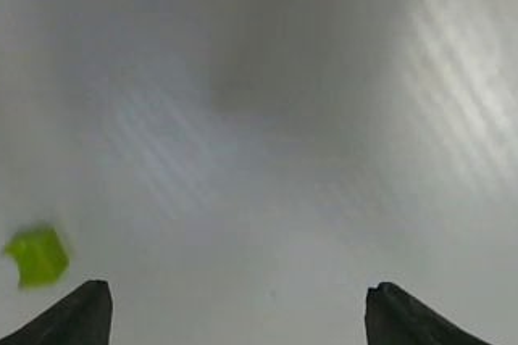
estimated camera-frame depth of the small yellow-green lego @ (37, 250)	22 centimeters.
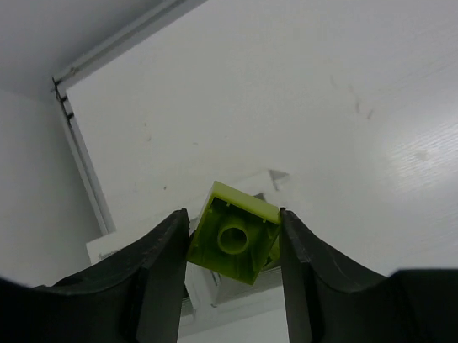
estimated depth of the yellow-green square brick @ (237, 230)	14 centimeters.
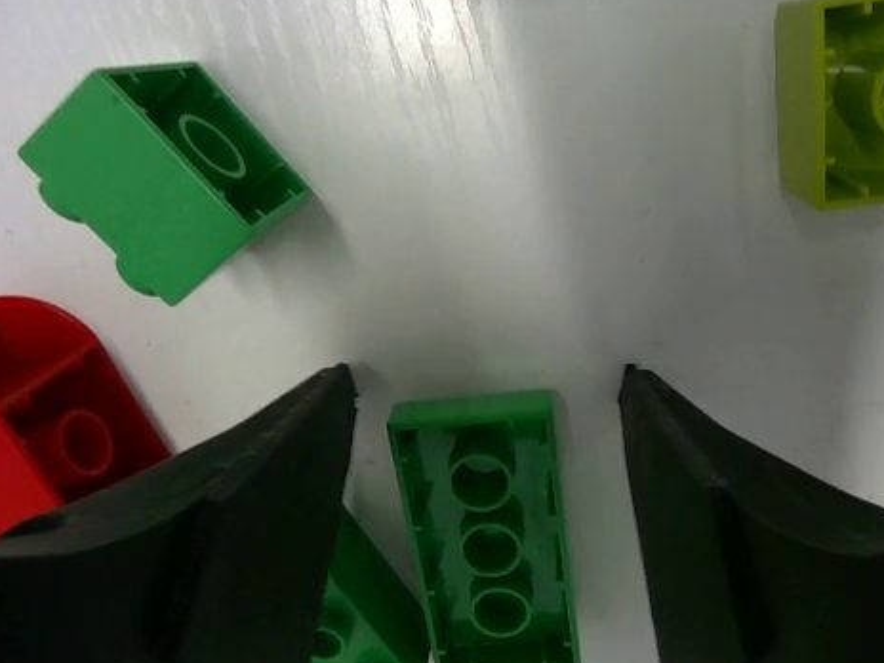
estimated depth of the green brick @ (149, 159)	11 centimeters.
